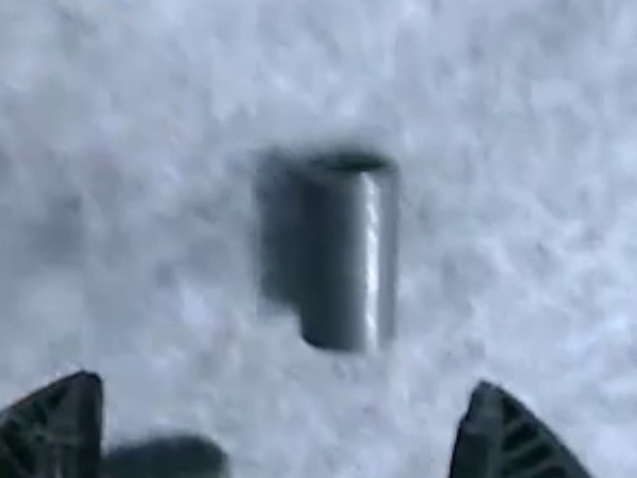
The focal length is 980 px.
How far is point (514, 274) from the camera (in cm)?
18.6
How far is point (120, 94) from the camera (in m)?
0.18
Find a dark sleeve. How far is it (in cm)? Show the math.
Location: (340, 246)
Opposite edges: (347, 151), (347, 353)
Apparent size = 353 - 151 = 202 px
Actual size ≈ 3.7 cm
Depth = focal length · actual size / apparent size = 980 · 3.7 / 202 = 18.0 cm
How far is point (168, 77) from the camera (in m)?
0.18
